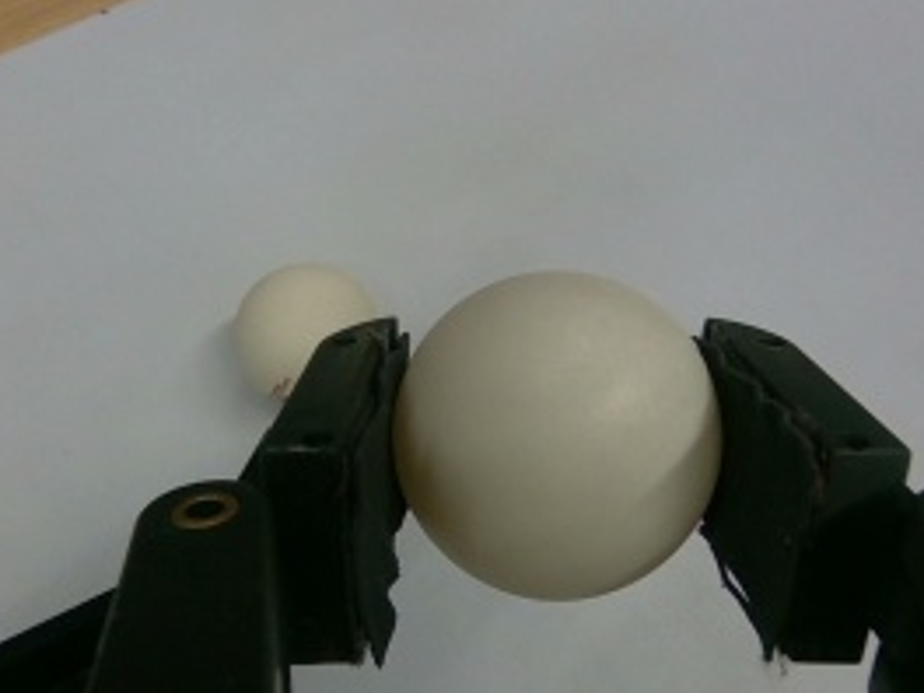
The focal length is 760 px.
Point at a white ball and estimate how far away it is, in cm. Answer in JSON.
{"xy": [558, 421], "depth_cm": 8.0}
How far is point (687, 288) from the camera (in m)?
0.26
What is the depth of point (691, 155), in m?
0.29
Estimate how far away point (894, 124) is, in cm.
31.4
